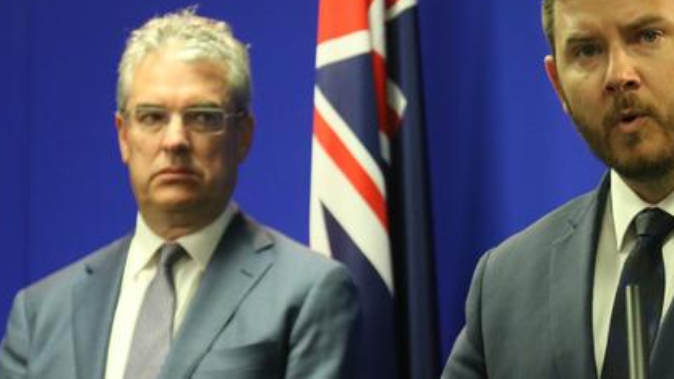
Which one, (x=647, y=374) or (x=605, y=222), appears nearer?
(x=647, y=374)

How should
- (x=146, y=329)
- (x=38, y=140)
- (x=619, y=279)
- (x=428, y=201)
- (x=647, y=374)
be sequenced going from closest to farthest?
(x=647, y=374), (x=619, y=279), (x=146, y=329), (x=428, y=201), (x=38, y=140)

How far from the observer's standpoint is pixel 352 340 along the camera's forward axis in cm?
380

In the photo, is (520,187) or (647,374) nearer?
(647,374)

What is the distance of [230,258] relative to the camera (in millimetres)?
3909

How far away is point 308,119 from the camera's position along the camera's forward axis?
509 cm

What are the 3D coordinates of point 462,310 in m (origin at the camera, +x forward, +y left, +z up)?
(4.73, -0.35, -0.34)

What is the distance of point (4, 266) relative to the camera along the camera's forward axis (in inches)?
221

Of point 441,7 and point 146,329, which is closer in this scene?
point 146,329

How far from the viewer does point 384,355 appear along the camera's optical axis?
4.41 meters

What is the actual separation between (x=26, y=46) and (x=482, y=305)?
3.02 metres

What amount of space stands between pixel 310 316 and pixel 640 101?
1297 millimetres

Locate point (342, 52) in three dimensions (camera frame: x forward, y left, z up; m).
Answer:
(4.54, -0.02, 0.37)

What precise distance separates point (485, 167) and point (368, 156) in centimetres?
39

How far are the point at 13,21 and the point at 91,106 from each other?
0.44 m

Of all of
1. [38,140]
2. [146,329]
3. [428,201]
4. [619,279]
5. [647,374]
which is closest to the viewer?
[647,374]

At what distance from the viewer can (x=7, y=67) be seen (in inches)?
222

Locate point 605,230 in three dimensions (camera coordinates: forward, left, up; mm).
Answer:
(2893, -465, -72)

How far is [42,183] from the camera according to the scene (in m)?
5.54

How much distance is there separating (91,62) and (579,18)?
300 cm

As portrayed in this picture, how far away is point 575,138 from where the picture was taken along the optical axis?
4.54 meters

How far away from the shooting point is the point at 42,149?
18.2 ft

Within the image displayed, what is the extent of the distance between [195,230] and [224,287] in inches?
7.7
